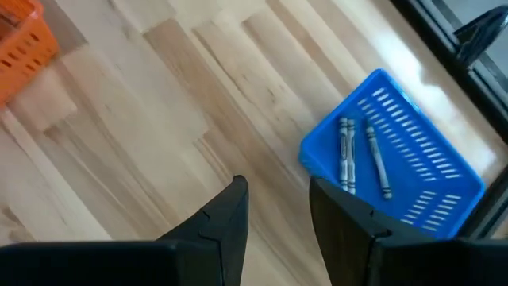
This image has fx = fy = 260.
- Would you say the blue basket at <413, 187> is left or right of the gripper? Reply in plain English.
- To reach the blue basket at <413, 187>, the hand has to go right.
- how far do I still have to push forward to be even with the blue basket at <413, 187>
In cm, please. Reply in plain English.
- The blue basket at <413, 187> lies ahead of the gripper tips, along the gripper axis, by 15.3 centimeters.
